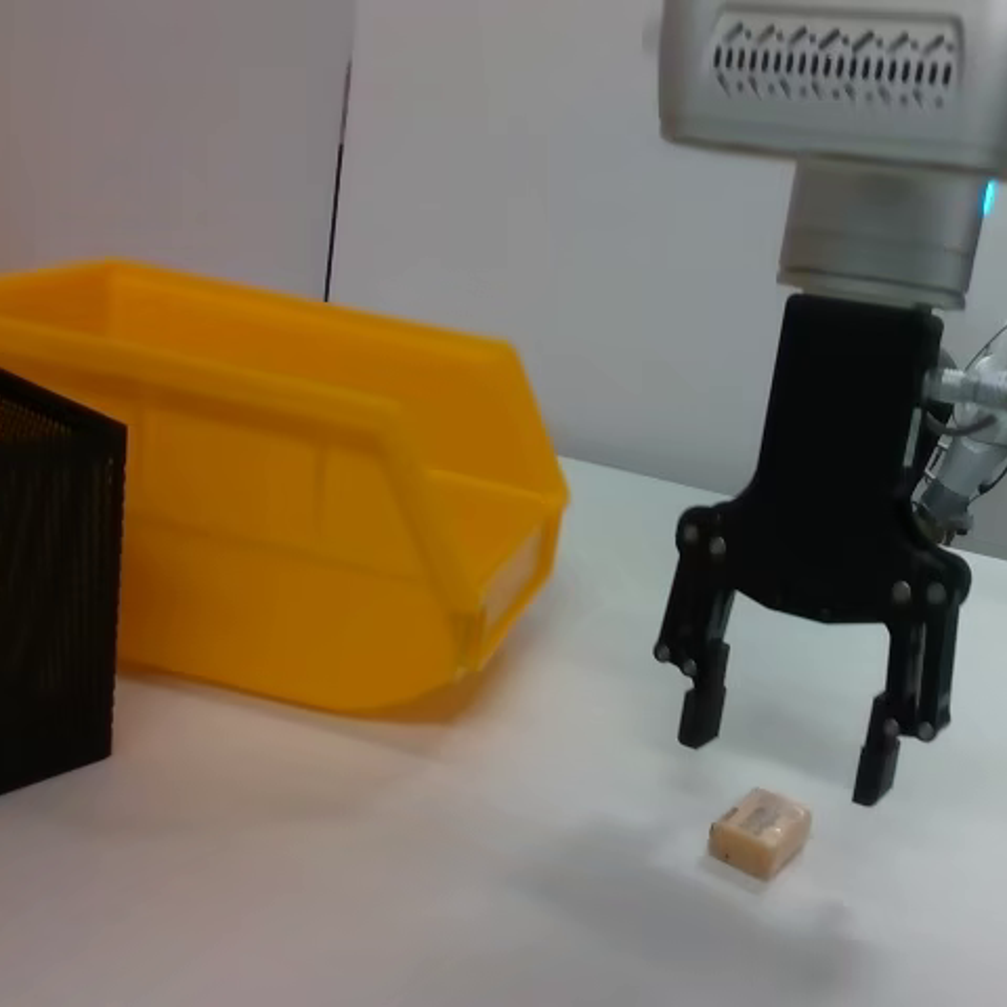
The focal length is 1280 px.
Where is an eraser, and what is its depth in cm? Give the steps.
Position in the image: (762, 829)
Edges: (723, 814), (798, 852)
Size in pixels = sqrt((798 - 723)^2 + (852 - 814)^2) = 84 px
True size ≈ 2.7 cm
Distance from the camera = focal length * true size / size in pixels = 1280 * 2.7 / 84 = 41.1 cm
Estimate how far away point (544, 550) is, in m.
0.531
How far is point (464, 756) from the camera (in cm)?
44.5
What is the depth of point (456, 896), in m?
0.370
